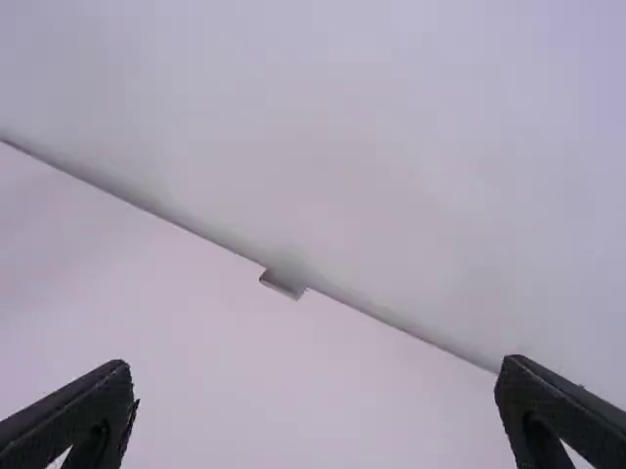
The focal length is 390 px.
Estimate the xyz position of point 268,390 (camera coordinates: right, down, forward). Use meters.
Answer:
(-0.051, 0.168, 0.424)

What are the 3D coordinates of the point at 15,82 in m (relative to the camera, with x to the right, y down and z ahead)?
(-0.486, -0.254, 0.617)

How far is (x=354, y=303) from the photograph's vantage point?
56.6 cm

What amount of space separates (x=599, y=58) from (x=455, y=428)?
39.0 cm

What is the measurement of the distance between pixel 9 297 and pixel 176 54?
0.352 metres

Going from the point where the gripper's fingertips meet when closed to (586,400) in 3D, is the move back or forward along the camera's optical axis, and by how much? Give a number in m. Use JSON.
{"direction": "back", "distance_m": 0.027}

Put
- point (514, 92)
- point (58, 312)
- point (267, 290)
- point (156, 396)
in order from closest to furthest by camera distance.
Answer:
point (514, 92) → point (156, 396) → point (58, 312) → point (267, 290)

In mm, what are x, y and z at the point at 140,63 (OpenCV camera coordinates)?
(-227, -229, 497)

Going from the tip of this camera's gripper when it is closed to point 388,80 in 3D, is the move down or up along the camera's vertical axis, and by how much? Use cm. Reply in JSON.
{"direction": "up", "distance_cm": 19.4}

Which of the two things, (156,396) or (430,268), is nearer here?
(156,396)

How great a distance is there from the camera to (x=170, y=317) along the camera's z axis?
47.0 cm

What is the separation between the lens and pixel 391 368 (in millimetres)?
478

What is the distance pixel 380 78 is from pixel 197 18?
223 mm

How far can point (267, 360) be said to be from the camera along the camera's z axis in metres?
0.452

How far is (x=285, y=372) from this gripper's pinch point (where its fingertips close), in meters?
0.372

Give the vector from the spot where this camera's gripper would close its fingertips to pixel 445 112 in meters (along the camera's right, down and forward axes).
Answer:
(0.129, -0.160, 0.283)

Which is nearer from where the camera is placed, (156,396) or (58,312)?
(156,396)

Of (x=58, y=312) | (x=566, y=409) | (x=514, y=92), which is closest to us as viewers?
(x=566, y=409)

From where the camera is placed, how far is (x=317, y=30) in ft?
1.267

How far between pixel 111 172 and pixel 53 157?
0.142 metres

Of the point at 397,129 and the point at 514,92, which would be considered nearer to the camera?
the point at 514,92

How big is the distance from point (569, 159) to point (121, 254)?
54.6 centimetres

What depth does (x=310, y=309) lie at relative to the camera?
1.726ft

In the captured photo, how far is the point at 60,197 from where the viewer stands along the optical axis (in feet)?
1.945

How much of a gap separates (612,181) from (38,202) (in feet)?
2.392

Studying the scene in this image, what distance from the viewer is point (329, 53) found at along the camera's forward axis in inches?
15.46

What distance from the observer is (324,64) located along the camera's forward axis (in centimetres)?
40.2
